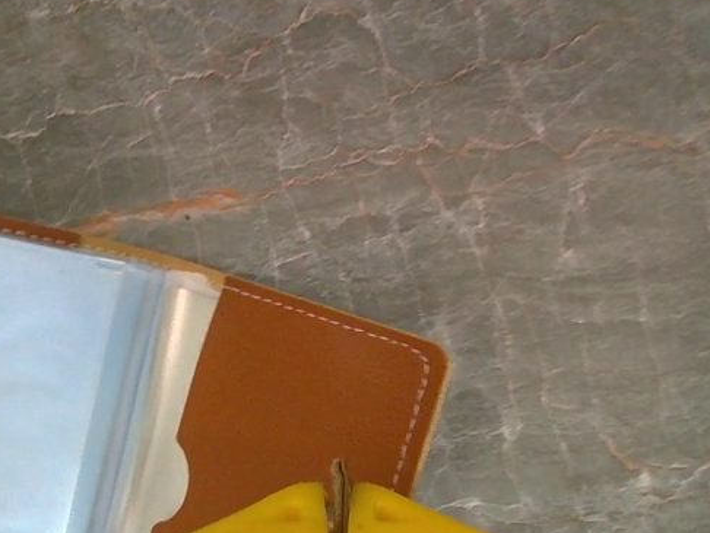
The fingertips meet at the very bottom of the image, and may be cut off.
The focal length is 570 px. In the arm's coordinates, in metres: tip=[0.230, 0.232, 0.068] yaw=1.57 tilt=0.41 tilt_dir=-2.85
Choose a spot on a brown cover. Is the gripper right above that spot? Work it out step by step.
Brown cover: at (294, 392)
Going straight down, the gripper lands at: (368, 431)
Error right in the picture ≈ -0.018 m
Error up in the picture ≈ 0.010 m
Picture right, in the arm's axes = (cos(yaw), sin(yaw)) = (cos(1.57), sin(1.57)) = (0.001, 1.000)
Picture up, in the arm's axes = (-sin(yaw), cos(yaw)) = (-1.000, 0.001)
Move = error right · picture right + error up · picture up = -0.018 · (0.001, 1.000) + 0.010 · (-1.000, 0.001) = (-0.010, -0.018) m
Target = tip + move = (0.230, 0.232) + (-0.010, -0.018) = (0.220, 0.214) m
Length of the move = √((-0.010)² + (-0.018)²) = 0.021 m
Lined up (within 0.02 m)? 0.021 ≥ 0.02, so no
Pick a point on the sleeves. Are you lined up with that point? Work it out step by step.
Sleeves: at (2, 422)
Going straight down, the gripper lands at: (368, 431)
Error right in the picture ≈ -0.084 m
Error up in the picture ≈ 0.005 m
Picture right, in the arm's axes = (cos(yaw), sin(yaw)) = (cos(1.57), sin(1.57)) = (0.001, 1.000)
Picture up, in the arm's axes = (-sin(yaw), cos(yaw)) = (-1.000, 0.001)
Move = error right · picture right + error up · picture up = -0.084 · (0.001, 1.000) + 0.005 · (-1.000, 0.001) = (-0.005, -0.084) m
Target = tip + move = (0.230, 0.232) + (-0.005, -0.084) = (0.225, 0.148) m
Length of the move = √((-0.005)² + (-0.084)²) = 0.084 m
Lined up (within 0.02 m)? 0.084 ≥ 0.02, so no
